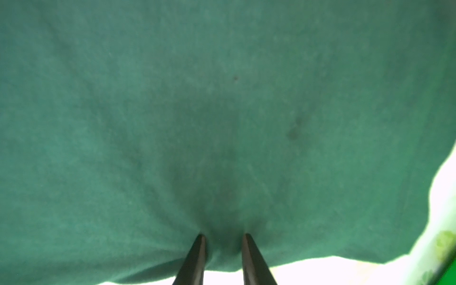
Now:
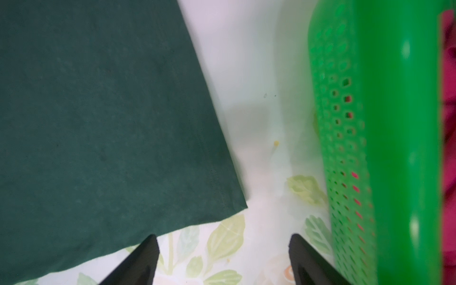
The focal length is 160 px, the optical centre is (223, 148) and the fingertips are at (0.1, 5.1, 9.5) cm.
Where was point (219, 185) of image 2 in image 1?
[404, 223]
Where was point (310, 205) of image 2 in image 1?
[436, 260]
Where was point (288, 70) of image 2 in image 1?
out of view
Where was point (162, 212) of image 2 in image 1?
[320, 235]
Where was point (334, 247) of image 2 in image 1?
out of view
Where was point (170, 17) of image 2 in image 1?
out of view
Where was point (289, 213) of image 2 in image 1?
[418, 263]
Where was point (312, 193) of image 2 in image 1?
[445, 250]
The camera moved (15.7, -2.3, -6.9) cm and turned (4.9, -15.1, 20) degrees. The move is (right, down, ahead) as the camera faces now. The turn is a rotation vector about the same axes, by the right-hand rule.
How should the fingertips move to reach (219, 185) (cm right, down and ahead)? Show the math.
Same point in image 1: (404, 223)
Lens distortion: small
Without the rotation = (404, 223) rotated by (-4.9, 15.1, -20) degrees = (590, 169)
Disparity in x = 590 − 219 = 371 px
Pixels from centre = 590 − 223 = 367 px
Depth = (focal length × move right − pixels from centre × move ahead) ÷ disparity = (160 × 15.7 − 367 × (-6.9)) ÷ 371 = (2512 − (-2532.3)) ÷ 371 = 5044.3 ÷ 371 = 13.6 cm
Right of the camera ≈ -0.4 cm
Down from the camera ≈ 2.9 cm
From the fingertips = (right, down, depth) − fingertips = (-0.4, 2.9, 13.6) − (0.1, 5.1, 9.5) = (-0.5, -2.2, 4.1) cm
Between the fingers? no
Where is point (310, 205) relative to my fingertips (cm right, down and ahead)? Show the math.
Same point in image 1: (436, 260)
Lens distortion: small
Without the rotation = (436, 260) rotated by (-4.9, 15.1, -20) degrees = (716, 214)
Disparity in x = 716 − 310 = 406 px
Pixels from centre = 716 − 223 = 493 px
Depth = (focal length × move right − pixels from centre × move ahead) ÷ disparity = (160 × 15.7 − 493 × (-6.9)) ÷ 406 = (2512 − (-3401.7)) ÷ 406 = 5913.7 ÷ 406 = 14.6 cm
Right of the camera ≈ 7.9 cm
Down from the camera ≈ 4.8 cm
From the fingertips = (right, down, depth) − fingertips = (7.9, 4.8, 14.6) − (0.1, 5.1, 9.5) = (7.8, -0.3, 5.1) cm
Between the fingers? no
